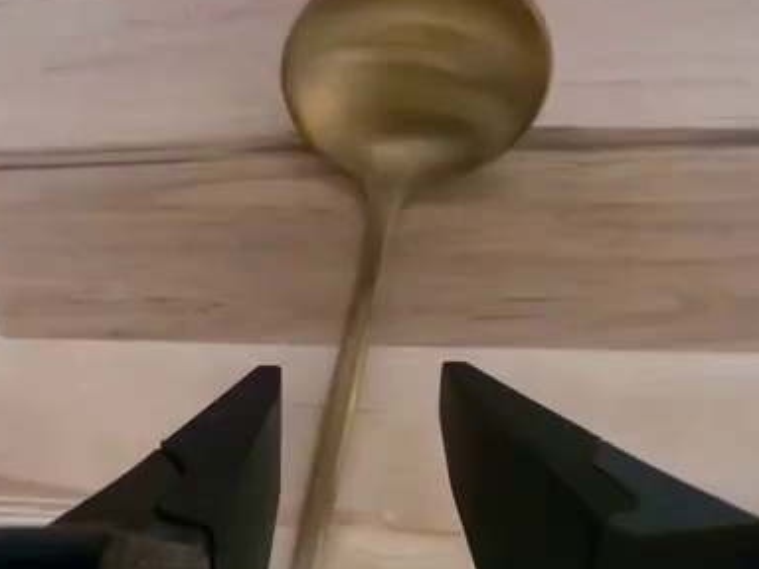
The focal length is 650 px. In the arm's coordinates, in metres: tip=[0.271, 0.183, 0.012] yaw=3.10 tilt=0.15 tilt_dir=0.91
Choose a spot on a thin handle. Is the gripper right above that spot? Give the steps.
Thin handle: pixel (346, 400)
Spot straight below the gripper: (366, 326)
Gap right in the picture ≈ -0.003 m
Gap up in the picture ≈ -0.018 m
Picture right, in the arm's axes = (cos(yaw), sin(yaw)) = (cos(3.10), sin(3.10)) = (-0.999, 0.042)
Picture up, in the arm's axes = (-sin(yaw), cos(yaw)) = (-0.042, -0.999)
Move = gap right * picture right + gap up * picture up = -0.003 * (-0.999, 0.042) + (-0.018) * (-0.042, -0.999) = (0.004, 0.018) m
Target = tip + move = (0.271, 0.183) + (0.004, 0.018) = (0.275, 0.201) m
Length of the move = sqrt(0.004^2 + 0.018^2) = 0.018 m
Lined up (within 0.02 m)? 0.018 < 0.02, so yes
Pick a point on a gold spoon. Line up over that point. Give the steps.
Gold spoon: pixel (418, 54)
Spot straight below the gripper: (366, 326)
Gap right in the picture ≈ 0.005 m
Gap up in the picture ≈ 0.052 m
Picture right, in the arm's axes = (cos(yaw), sin(yaw)) = (cos(3.10), sin(3.10)) = (-0.999, 0.042)
Picture up, in the arm's axes = (-sin(yaw), cos(yaw)) = (-0.042, -0.999)
Move = gap right * picture right + gap up * picture up = 0.005 * (-0.999, 0.042) + 0.052 * (-0.042, -0.999) = (-0.007, -0.052) m
Target = tip + move = (0.271, 0.183) + (-0.007, -0.052) = (0.264, 0.131) m
Length of the move = sqrt((-0.007)^2 + (-0.052)^2) = 0.052 m
Already lined up (within 0.02 m)? 0.052 >= 0.02, so no
